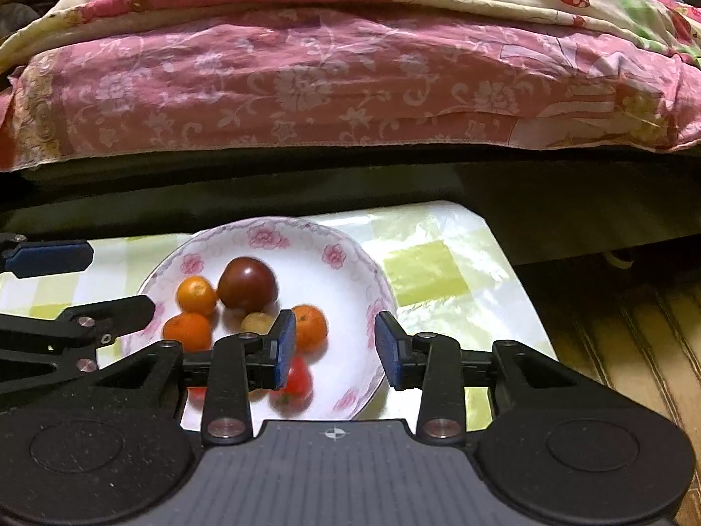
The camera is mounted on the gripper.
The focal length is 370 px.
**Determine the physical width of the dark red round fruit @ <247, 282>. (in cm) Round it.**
About 4cm.

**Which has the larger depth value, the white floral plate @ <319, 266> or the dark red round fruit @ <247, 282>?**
The white floral plate.

